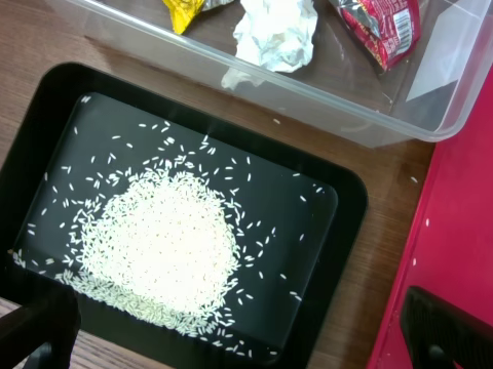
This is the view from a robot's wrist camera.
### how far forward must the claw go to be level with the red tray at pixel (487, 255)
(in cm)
16.4 cm

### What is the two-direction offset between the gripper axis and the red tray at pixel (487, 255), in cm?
21.6 cm right, then 11.2 cm down

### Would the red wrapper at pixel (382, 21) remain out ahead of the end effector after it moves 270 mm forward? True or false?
False

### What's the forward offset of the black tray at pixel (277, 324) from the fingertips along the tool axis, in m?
0.132 m

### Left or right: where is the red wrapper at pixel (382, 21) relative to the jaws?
Right

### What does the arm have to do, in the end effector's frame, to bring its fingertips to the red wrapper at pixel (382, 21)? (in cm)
10.7 cm right, then 7.4 cm up, then 21.2 cm forward

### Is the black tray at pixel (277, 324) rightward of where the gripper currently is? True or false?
True

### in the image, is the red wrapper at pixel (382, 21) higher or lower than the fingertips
Higher

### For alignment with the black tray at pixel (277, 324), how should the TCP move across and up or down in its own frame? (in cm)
3.0 cm right, then 15.9 cm down

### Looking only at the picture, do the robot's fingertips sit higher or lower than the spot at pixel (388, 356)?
Higher

